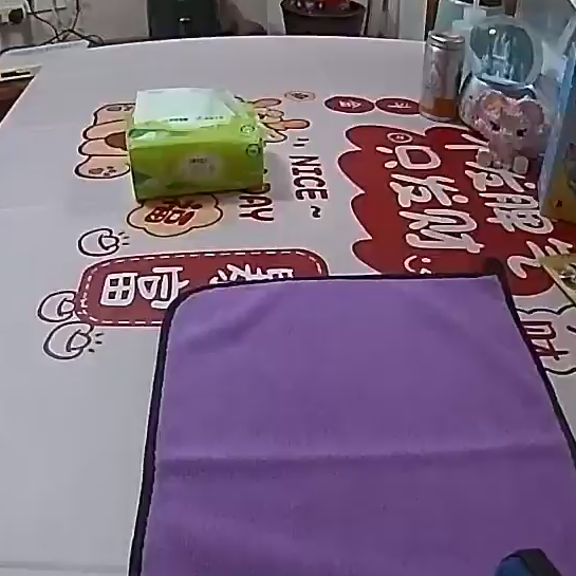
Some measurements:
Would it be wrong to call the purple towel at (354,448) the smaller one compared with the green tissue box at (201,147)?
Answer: Yes.
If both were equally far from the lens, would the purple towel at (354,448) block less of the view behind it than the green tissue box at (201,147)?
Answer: No.
